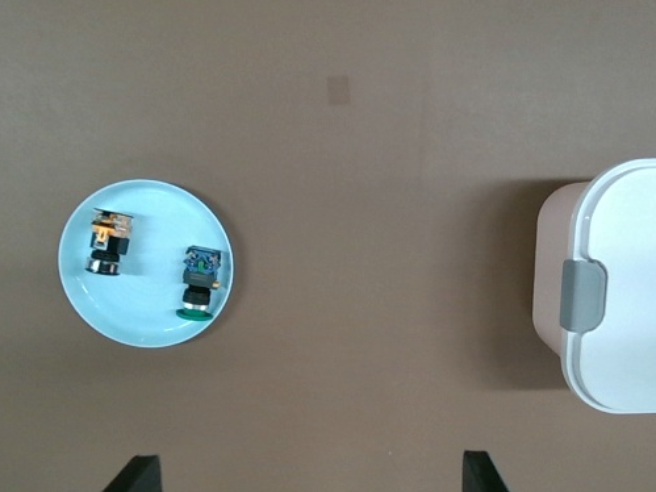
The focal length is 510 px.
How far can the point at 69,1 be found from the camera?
53.8cm

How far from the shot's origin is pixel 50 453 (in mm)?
599

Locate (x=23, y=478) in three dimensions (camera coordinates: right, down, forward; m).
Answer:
(-0.362, 0.276, 0.602)

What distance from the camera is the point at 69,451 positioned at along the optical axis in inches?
23.63

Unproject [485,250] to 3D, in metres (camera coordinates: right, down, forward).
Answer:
(0.185, 0.006, 0.589)

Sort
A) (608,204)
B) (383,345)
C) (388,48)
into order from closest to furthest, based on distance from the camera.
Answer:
1. (608,204)
2. (388,48)
3. (383,345)

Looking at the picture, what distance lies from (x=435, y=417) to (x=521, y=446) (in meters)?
0.120

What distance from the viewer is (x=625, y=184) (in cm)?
42.9

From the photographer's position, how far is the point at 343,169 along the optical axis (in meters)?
0.570

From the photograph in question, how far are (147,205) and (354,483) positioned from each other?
41.3 centimetres

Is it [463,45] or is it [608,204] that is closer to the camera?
[608,204]

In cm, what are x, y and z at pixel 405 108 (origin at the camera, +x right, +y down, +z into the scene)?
(8.6, -15.1, 56.5)

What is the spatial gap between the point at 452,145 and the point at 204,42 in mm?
289

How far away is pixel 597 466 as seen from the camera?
0.632 meters

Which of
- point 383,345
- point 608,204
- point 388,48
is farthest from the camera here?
point 383,345

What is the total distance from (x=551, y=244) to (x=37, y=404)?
0.600m

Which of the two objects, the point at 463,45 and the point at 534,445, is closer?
the point at 463,45

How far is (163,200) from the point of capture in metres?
0.564

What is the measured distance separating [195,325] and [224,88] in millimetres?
260

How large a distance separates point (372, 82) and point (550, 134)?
211mm

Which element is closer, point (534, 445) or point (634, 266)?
point (634, 266)

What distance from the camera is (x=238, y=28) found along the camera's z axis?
1.796 feet

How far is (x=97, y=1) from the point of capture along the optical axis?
0.539 m
